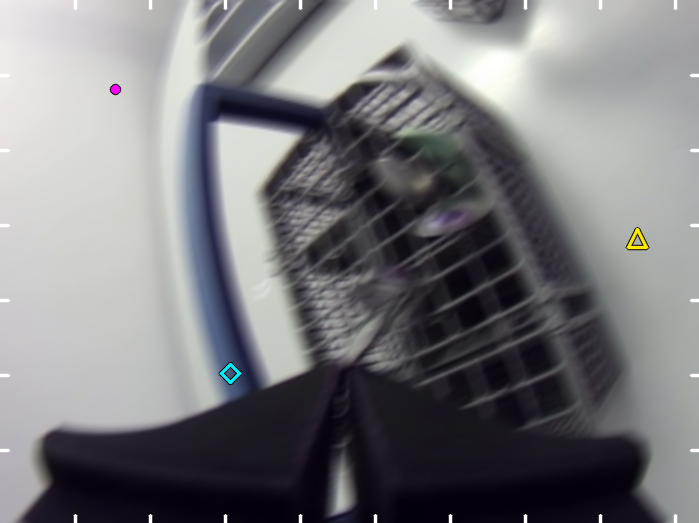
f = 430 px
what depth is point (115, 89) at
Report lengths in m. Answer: 0.799 m
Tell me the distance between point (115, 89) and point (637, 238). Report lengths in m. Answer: 0.981 m
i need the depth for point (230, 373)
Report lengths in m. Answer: 0.134 m
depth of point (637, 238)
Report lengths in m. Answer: 0.225 m
